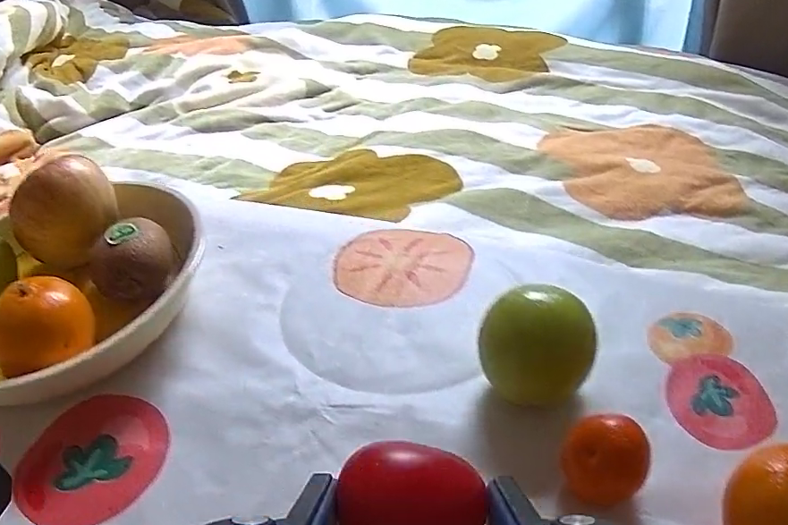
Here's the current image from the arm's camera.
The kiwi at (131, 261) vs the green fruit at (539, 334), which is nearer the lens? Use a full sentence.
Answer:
From the camera's viewpoint, the closer of the kiwi at (131, 261) and the green fruit at (539, 334) is the green fruit.
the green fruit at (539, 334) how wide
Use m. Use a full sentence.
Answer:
The width across the green fruit at (539, 334) works out to 0.052 meters.
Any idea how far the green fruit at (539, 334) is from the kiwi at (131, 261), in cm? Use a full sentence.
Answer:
The vector from the green fruit at (539, 334) to the kiwi at (131, 261) has a length of 21.7 centimeters.
